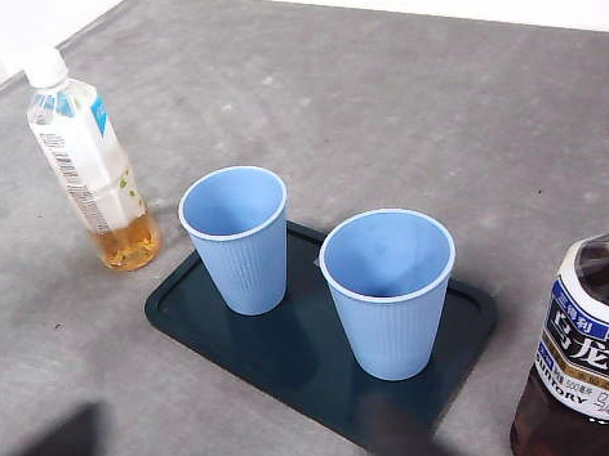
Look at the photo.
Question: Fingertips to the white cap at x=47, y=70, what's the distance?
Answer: The white cap at x=47, y=70 is 40.4 cm away.

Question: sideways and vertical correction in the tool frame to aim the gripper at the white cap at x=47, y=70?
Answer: Move the gripper 14.1 cm left and 5.8 cm up.

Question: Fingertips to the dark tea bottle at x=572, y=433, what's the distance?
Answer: The dark tea bottle at x=572, y=433 is 26.4 cm away.

